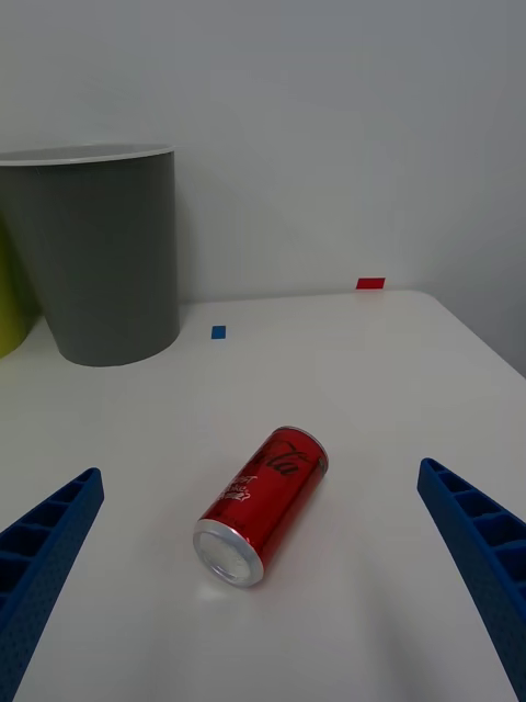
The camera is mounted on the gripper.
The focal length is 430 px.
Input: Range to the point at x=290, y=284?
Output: It's about 67.6 centimeters away.
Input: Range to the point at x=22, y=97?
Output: It's about 51.5 centimeters away.
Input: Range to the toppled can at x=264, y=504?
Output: It's about 27.3 centimeters away.
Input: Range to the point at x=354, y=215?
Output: It's about 62.7 centimeters away.
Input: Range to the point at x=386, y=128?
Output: It's about 56.7 centimeters away.
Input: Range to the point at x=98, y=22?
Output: It's about 48.4 centimeters away.
